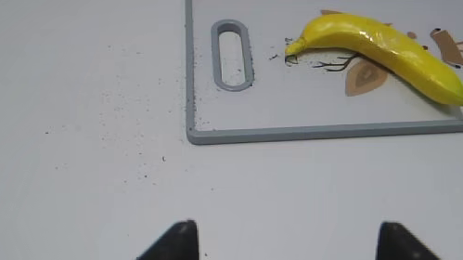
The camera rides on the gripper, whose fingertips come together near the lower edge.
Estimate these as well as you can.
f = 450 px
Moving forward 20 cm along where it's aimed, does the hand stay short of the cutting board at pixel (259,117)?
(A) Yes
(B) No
(A)
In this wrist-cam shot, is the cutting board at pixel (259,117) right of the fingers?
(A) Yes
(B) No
(B)
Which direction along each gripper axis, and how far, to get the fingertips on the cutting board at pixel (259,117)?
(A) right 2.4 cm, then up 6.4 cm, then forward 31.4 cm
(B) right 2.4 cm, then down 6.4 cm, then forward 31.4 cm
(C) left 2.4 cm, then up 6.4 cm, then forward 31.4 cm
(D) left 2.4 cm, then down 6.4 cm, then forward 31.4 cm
(D)
